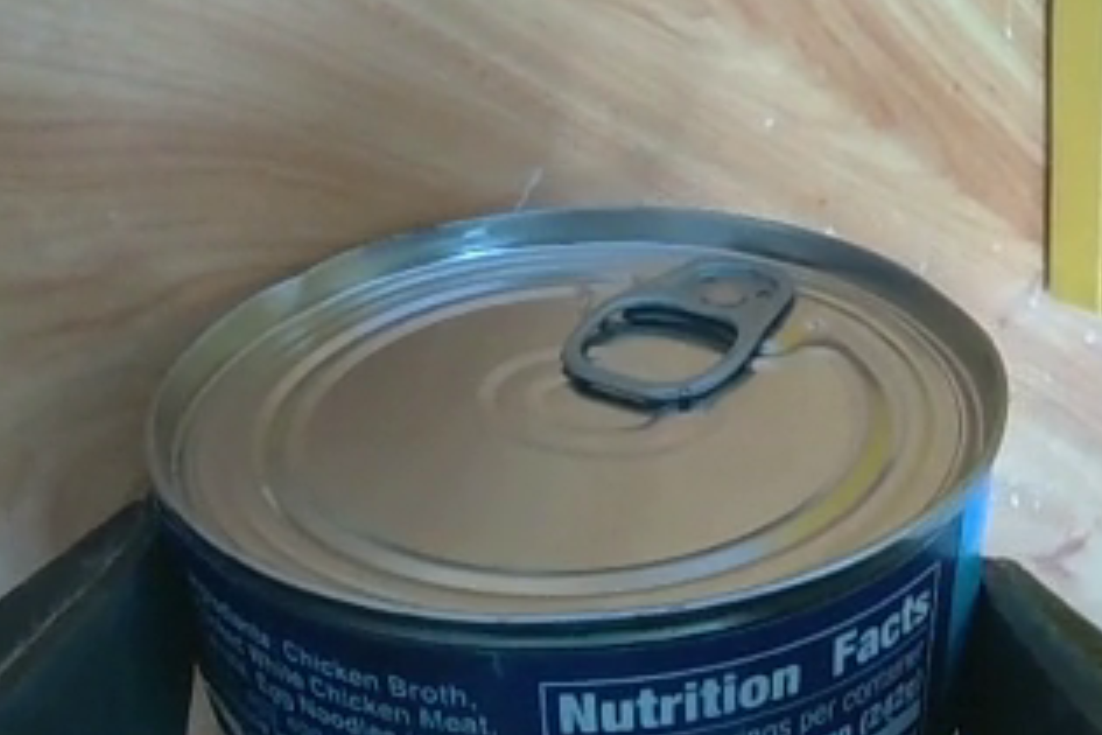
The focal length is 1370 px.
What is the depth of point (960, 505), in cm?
12.0
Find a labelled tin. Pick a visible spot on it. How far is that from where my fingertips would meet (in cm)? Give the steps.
Where the fingertips would meet: at (588, 572), depth ≈ 14.9 cm
Labelled tin: at (578, 519), depth ≈ 11.8 cm
Ahead = object depth - fingertip depth = 11.8 - 14.9 = -3.1 cm
Right of the fingertips ≈ -0.1 cm
Down from the fingertips ≈ -0.8 cm
Straight-line distance = sqrt(ahead^2 + right^2 + down^2) = sqrt((-3.1)^2 + (-0.1)^2 + (-0.8)^2) = 3.2 cm
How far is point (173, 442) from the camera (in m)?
0.132
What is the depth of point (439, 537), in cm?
11.7
